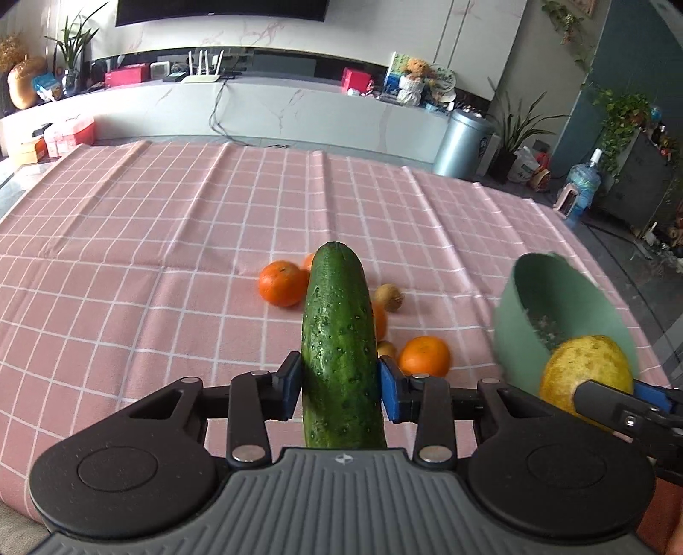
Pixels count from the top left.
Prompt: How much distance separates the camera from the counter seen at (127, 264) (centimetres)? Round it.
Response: 28

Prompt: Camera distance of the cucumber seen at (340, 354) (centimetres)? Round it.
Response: 13

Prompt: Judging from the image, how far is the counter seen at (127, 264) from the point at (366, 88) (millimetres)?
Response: 1690

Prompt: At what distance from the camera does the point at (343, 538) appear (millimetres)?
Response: 39

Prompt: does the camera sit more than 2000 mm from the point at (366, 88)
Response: no

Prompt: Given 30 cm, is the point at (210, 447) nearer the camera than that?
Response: yes

